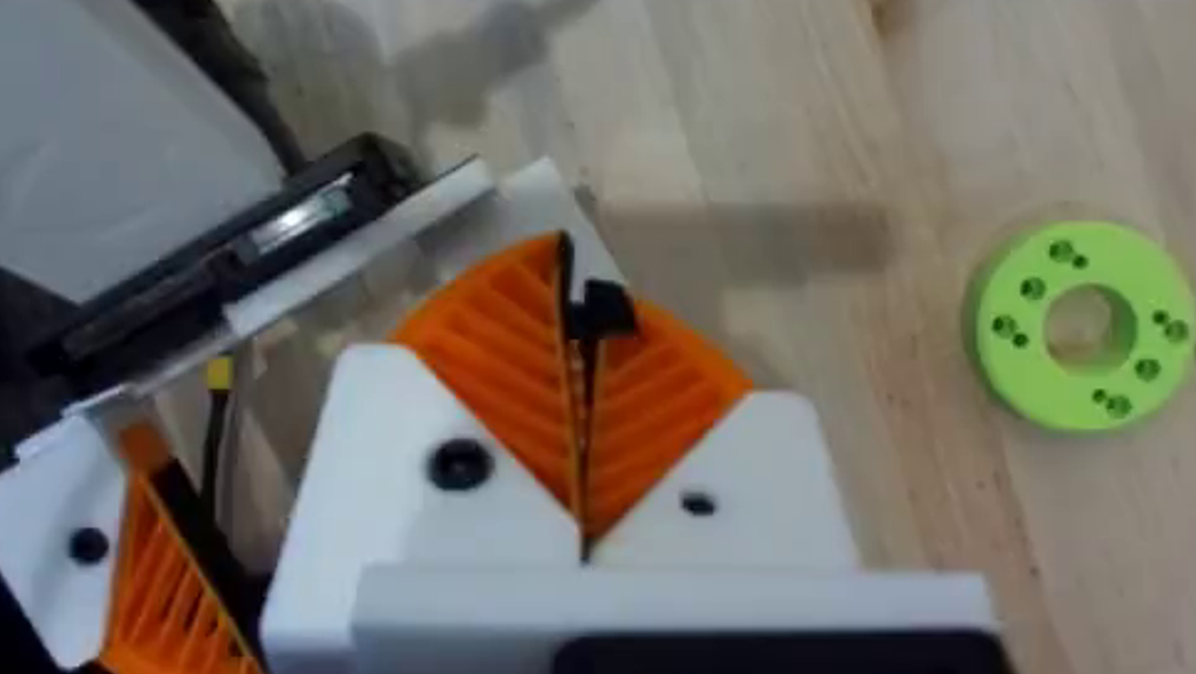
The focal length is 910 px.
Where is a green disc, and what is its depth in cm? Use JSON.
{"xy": [1090, 395], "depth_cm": 37.2}
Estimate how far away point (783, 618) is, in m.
0.107
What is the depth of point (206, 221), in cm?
21.0
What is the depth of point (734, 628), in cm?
10.6
